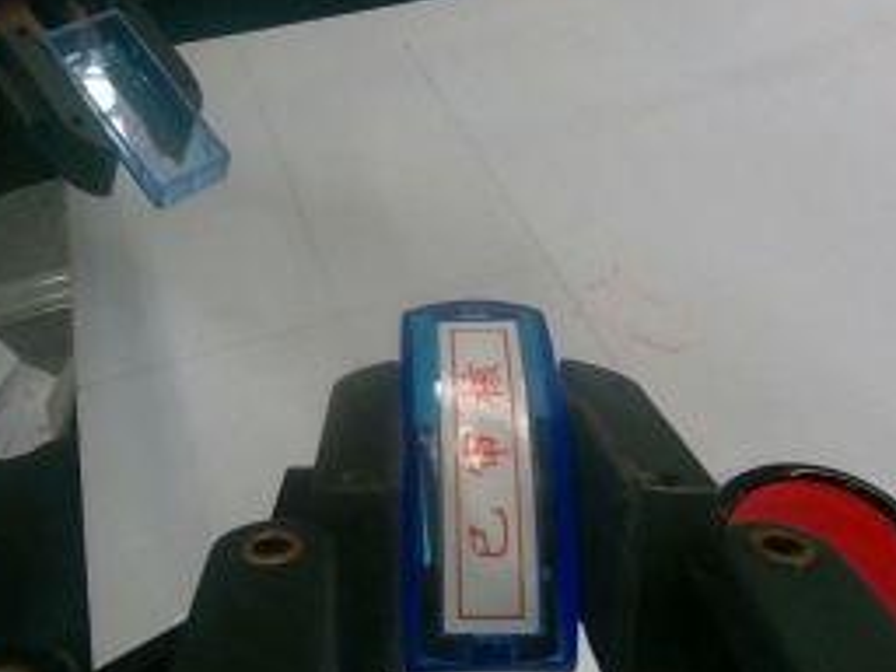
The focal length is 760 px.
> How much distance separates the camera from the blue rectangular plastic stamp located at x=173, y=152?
19.4cm.
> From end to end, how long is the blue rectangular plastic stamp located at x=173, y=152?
5.5cm.
